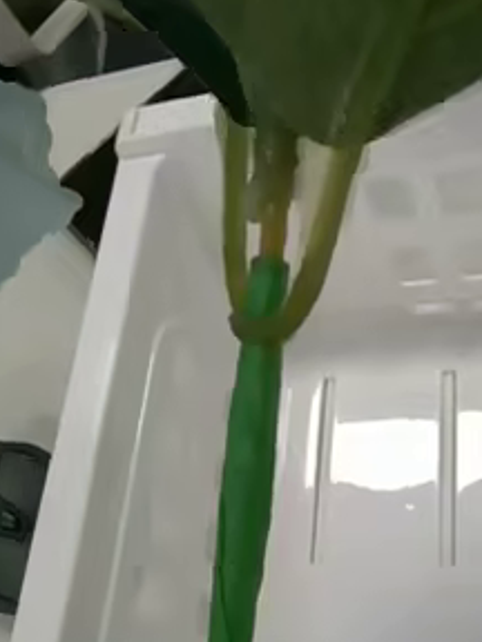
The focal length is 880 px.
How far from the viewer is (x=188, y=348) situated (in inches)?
12.61

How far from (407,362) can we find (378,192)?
0.078 m

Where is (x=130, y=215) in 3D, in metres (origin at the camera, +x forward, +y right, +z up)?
(0.299, -0.038, 0.036)

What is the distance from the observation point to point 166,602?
290 millimetres

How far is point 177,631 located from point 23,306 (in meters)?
0.216

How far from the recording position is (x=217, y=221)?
0.329m

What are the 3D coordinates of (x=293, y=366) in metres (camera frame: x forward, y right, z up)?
(0.369, 0.022, -0.019)

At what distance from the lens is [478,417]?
33.1 cm

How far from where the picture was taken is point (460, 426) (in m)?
0.332

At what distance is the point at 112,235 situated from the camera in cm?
29.8

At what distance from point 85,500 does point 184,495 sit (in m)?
0.061

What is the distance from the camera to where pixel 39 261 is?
1.525ft

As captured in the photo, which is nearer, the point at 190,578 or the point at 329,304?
the point at 190,578

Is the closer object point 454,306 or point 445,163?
point 445,163

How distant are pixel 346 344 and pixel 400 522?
79mm

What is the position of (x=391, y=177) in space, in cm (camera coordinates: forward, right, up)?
(30.1, 5.2, 4.9)

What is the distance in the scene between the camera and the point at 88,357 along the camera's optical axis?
0.276m

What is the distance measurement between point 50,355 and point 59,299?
3.2 cm

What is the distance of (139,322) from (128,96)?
246 mm

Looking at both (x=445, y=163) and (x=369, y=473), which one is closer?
(x=445, y=163)

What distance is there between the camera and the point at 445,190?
0.303 metres
